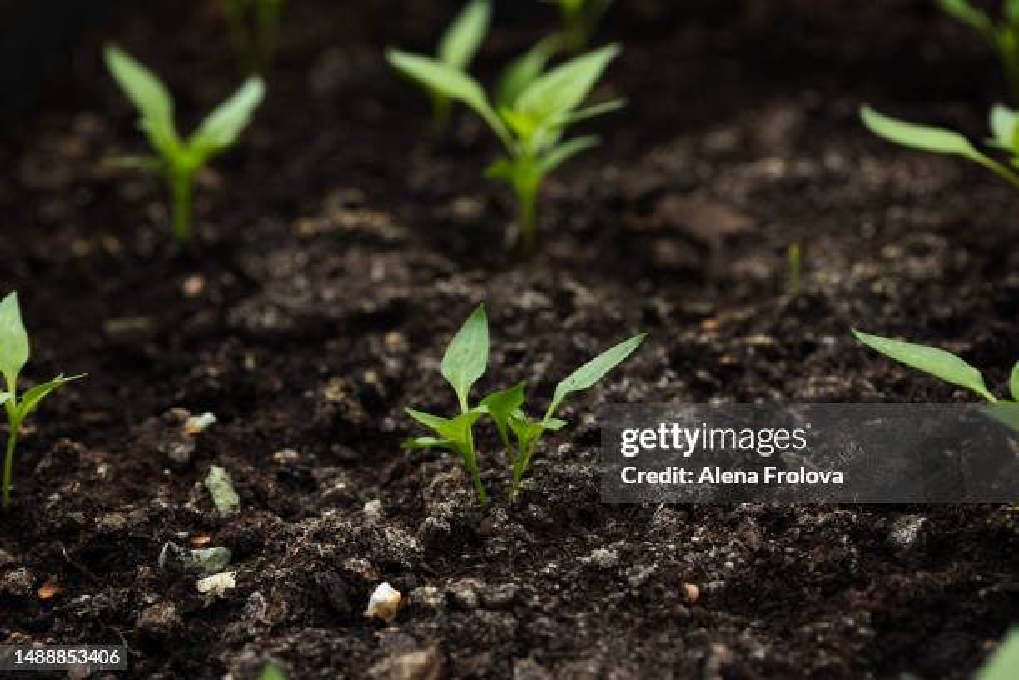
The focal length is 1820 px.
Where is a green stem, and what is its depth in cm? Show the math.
Location: (182, 202)
Opposite edges: (180, 169), (182, 242)
Apparent size = sqrt((182 - 180)**2 + (242 - 169)**2) = 73 px
Actual size ~ 2.2 cm
Depth = focal length * actual size / apparent size = 1820 * 2.2 / 73 = 54.8 cm
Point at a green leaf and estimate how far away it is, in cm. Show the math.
Location: (929, 362)
Opposite edges: (853, 330), (996, 399)
Apparent size = sqrt((996 - 853)**2 + (399 - 330)**2) = 159 px
Actual size ~ 3.6 cm
Depth = focal length * actual size / apparent size = 1820 * 3.6 / 159 = 41.2 cm
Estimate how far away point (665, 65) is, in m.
0.634
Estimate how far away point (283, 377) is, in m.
0.491
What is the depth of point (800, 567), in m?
0.407
